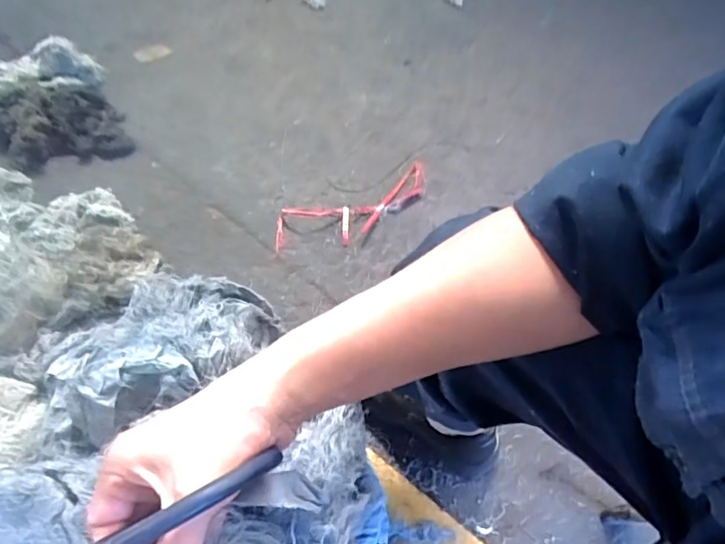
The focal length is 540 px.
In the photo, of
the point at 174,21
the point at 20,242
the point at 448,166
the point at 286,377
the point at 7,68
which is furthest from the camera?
the point at 174,21

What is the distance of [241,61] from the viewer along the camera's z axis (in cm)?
131.7

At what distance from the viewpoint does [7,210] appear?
34.33 inches

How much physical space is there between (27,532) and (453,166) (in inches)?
34.83

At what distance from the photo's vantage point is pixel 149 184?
1.072m

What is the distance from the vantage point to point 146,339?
663 mm

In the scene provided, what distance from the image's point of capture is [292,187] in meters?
1.066

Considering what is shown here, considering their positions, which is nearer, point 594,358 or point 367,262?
point 594,358

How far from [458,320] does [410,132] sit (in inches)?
34.96

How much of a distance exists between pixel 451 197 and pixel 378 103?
0.321 m

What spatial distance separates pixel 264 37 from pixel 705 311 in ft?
4.366

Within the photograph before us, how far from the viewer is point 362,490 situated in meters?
0.583

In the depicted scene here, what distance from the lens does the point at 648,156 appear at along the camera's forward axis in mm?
263

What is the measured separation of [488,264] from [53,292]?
2.604 feet

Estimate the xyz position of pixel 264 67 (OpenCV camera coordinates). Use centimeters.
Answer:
(-23.4, -49.0, 129.1)

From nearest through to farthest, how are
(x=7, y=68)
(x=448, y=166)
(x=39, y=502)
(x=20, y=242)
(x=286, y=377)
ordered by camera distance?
(x=286, y=377) → (x=39, y=502) → (x=20, y=242) → (x=448, y=166) → (x=7, y=68)

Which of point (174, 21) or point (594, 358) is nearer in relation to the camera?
point (594, 358)

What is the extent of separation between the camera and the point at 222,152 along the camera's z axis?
113.9 cm

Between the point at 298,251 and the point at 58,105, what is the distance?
637 millimetres

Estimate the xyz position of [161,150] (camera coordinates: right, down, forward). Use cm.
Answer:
(-42.0, -25.5, 113.0)

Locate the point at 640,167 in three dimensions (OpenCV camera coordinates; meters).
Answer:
(0.135, -0.051, 0.262)

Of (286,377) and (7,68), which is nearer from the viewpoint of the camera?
(286,377)

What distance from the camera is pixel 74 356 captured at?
0.765m
